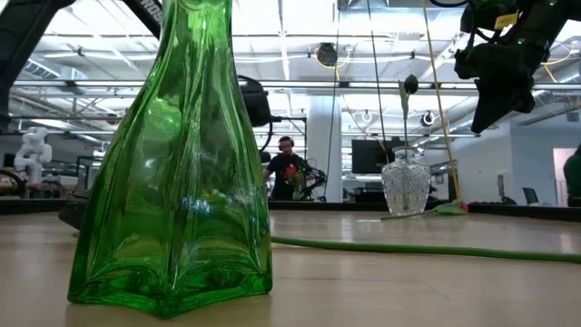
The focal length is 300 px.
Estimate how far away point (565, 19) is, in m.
0.420
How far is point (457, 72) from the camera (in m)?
0.507
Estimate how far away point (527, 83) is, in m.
0.446
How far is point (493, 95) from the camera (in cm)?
45.2
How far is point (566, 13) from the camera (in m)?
0.416
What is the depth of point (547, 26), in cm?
41.7
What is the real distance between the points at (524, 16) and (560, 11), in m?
0.040
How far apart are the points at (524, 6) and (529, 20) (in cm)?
4.8
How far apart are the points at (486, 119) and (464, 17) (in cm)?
17.1
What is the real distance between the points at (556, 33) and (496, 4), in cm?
9.0
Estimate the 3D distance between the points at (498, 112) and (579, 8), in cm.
16.6
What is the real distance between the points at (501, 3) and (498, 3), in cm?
0.3
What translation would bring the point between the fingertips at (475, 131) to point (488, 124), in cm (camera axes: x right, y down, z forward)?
1.5, -0.9, -1.0
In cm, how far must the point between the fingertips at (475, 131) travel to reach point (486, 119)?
2.4
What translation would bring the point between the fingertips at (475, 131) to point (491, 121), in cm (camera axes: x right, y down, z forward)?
1.6, -1.4, -1.5
